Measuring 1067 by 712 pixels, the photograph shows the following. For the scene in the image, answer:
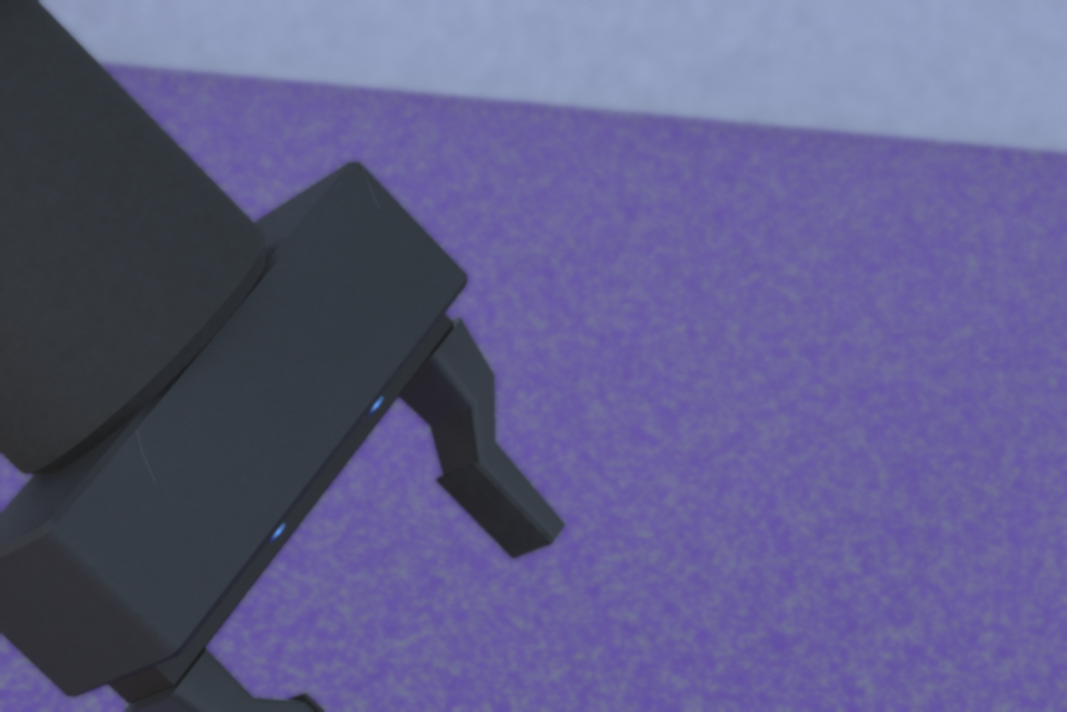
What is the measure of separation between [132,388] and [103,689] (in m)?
1.64

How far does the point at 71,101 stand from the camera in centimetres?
50.2

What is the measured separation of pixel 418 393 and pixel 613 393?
2000 mm

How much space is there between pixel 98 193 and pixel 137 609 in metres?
0.07

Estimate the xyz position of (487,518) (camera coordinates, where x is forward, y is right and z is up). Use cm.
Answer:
(56.9, -0.9, -3.2)

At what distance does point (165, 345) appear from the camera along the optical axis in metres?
0.50

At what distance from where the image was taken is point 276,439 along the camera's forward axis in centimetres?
51.6

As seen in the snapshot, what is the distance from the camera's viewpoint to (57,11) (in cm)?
302.3

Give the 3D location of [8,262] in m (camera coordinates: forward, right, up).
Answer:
(0.494, -0.090, 0.016)

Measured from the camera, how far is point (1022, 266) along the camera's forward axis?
9.447ft

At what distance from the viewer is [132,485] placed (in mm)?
497

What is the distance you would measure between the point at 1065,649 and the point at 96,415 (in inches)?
73.61

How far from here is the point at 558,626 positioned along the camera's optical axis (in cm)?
223.7

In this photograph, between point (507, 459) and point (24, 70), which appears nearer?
point (24, 70)

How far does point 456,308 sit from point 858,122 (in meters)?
0.65

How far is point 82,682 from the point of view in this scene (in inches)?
20.42

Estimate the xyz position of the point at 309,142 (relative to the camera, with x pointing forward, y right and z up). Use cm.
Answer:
(294.1, -22.9, 21.9)

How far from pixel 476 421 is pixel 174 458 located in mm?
77

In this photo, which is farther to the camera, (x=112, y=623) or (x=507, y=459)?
(x=507, y=459)

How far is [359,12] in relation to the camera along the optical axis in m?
3.03
